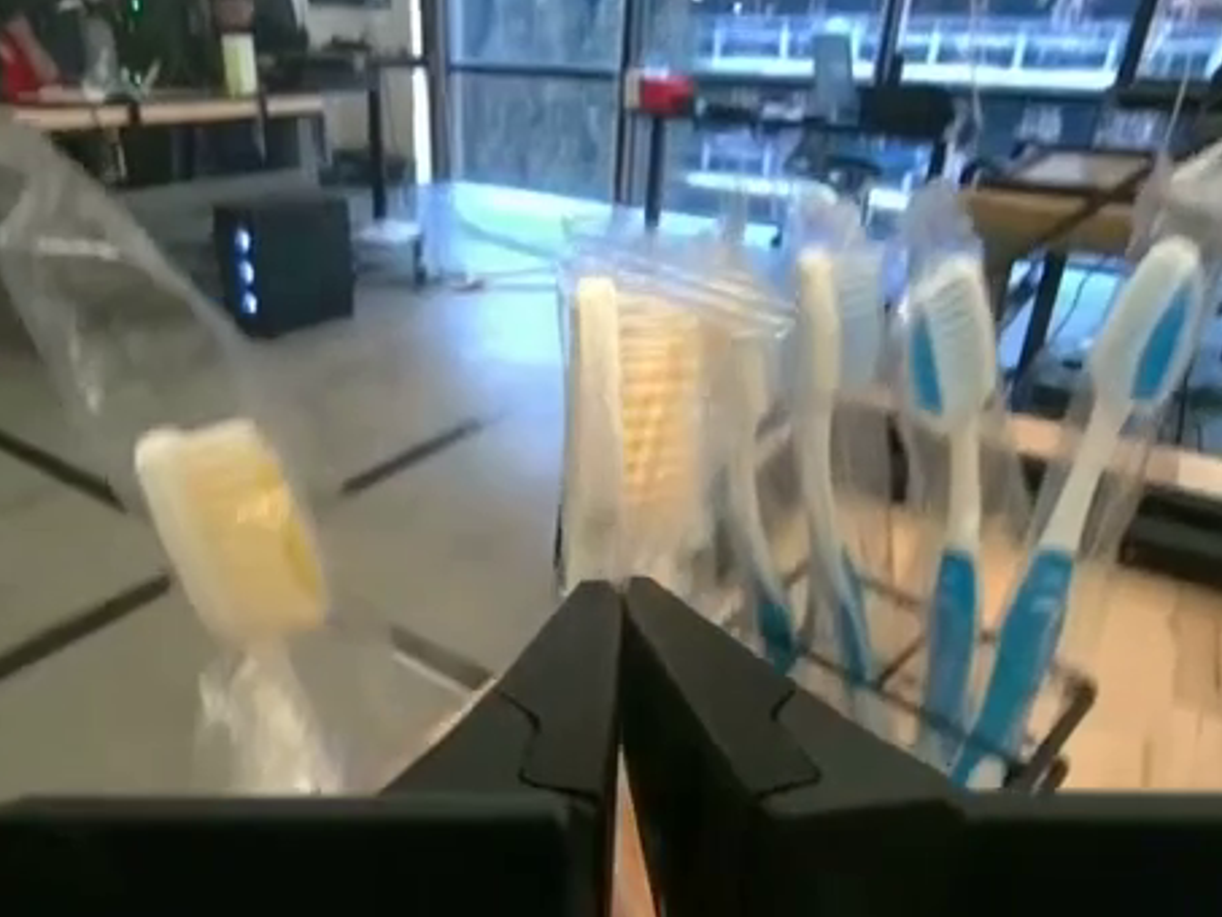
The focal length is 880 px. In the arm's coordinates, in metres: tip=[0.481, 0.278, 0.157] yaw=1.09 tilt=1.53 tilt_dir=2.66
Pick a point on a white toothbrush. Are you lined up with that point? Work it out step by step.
White toothbrush: pixel (840, 289)
Going straight down, the gripper lands: below the picture
Offset right in the picture: about 0.046 m
Offset up in the picture: about 0.074 m
Picture right, in the arm's axes = (cos(yaw), sin(yaw)) = (cos(1.09), sin(1.09)) = (0.462, 0.887)
Picture up, in the arm's axes = (-sin(yaw), cos(yaw)) = (-0.887, 0.462)
Move = offset right * picture right + offset up * picture up = 0.046 * (0.462, 0.887) + 0.074 * (-0.887, 0.462) = (-0.044, 0.075) m
New position = tip + move = (0.481, 0.278) + (-0.044, 0.075) = (0.437, 0.353) m
Length of the move = sqrt((-0.044)^2 + 0.075^2) = 0.087 m
Lined up (within 0.02 m)? 0.087 >= 0.02, so no
